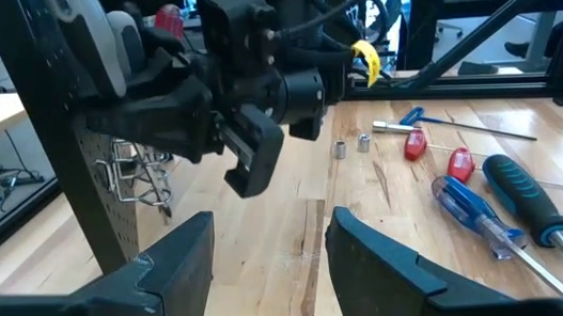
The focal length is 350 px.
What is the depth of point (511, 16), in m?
0.52
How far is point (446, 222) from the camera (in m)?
0.35
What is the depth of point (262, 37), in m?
0.24
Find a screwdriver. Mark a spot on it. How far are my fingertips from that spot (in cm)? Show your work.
Where the fingertips would meet: at (274, 228), depth ≈ 11.0 cm
Screwdriver: at (468, 207), depth ≈ 33.0 cm
Ahead = object depth - fingertip depth = 33.0 - 11.0 = 22.0 cm
Right of the fingertips ≈ 20.8 cm
Down from the fingertips ≈ 1.9 cm
Distance = √(ahead² + right² + down²) = √(22.0² + 20.8² + 1.9²) = 30.3 cm
